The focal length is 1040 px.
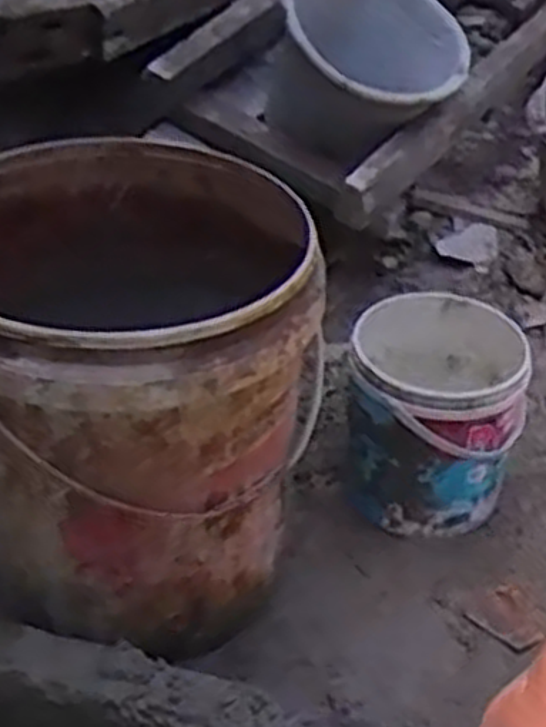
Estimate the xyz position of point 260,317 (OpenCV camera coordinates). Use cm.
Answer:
(-0.8, -3.1, 75.0)

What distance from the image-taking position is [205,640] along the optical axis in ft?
3.007

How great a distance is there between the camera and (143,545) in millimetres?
828

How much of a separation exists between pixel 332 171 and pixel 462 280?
0.853 ft

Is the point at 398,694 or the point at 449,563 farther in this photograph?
the point at 449,563

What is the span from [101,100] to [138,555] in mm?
765

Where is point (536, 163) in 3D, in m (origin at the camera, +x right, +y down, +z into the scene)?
(0.420, -0.316, 1.679)

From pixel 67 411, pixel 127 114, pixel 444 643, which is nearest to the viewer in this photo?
pixel 67 411

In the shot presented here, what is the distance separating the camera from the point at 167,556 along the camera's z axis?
2.763 ft

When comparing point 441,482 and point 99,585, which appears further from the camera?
point 441,482

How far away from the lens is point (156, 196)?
0.956 metres

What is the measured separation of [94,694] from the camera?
2.446 feet

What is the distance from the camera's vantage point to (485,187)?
1.626 metres

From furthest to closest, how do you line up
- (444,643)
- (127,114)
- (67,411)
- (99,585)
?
(127,114)
(444,643)
(99,585)
(67,411)

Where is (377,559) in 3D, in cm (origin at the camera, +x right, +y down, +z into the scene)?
(10.3, 19.5, 102.2)

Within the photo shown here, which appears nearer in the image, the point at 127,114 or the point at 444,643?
the point at 444,643

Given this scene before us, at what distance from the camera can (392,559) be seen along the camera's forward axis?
1026 mm

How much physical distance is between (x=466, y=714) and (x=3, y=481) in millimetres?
428

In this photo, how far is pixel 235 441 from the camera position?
806 millimetres

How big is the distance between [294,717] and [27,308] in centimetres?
41.4

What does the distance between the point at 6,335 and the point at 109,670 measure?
0.824 ft

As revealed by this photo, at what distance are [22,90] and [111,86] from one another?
12.7cm

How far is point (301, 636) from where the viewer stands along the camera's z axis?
3.071 ft
